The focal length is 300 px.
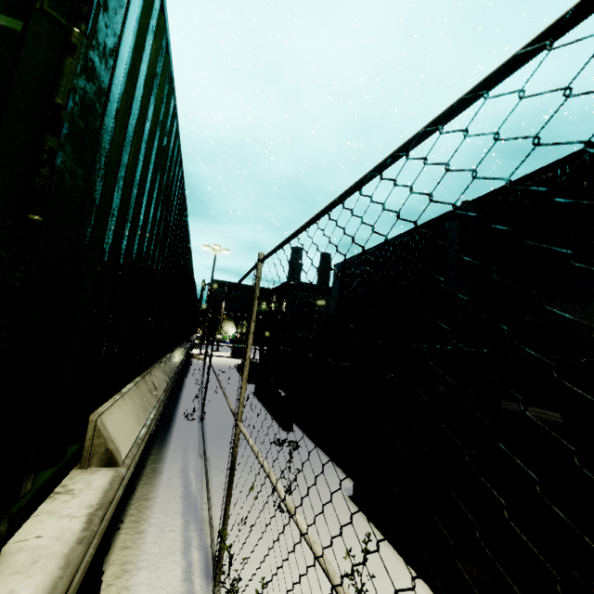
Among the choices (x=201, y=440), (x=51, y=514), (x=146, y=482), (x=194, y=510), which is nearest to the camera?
(x=51, y=514)

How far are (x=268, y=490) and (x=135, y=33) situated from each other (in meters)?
5.32

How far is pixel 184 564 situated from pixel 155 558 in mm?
281

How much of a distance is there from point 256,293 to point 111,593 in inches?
105

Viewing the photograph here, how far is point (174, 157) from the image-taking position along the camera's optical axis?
2.89 meters

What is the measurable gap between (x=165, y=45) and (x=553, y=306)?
25.4ft

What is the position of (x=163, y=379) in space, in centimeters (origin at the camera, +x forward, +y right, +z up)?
(362, -163, -100)

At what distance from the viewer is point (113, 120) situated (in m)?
1.37

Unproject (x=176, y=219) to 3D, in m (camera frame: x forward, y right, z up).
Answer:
(3.89, -1.58, 1.02)

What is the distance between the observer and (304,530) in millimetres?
1319

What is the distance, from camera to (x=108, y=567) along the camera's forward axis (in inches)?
101

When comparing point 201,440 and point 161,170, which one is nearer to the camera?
point 161,170

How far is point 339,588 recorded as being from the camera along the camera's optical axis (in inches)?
40.5

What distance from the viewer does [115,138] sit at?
1.41m

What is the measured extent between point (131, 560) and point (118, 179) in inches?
129

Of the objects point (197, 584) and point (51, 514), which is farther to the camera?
point (197, 584)

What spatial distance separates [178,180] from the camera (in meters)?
3.43

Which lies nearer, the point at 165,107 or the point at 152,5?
the point at 152,5

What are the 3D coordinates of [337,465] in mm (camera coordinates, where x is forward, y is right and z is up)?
(5816, 791, -3299)

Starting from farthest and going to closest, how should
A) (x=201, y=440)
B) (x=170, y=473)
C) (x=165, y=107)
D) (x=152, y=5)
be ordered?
(x=201, y=440) > (x=170, y=473) > (x=165, y=107) > (x=152, y=5)

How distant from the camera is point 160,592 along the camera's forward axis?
2457mm

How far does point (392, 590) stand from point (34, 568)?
3.43 metres

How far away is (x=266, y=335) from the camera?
60.1 ft
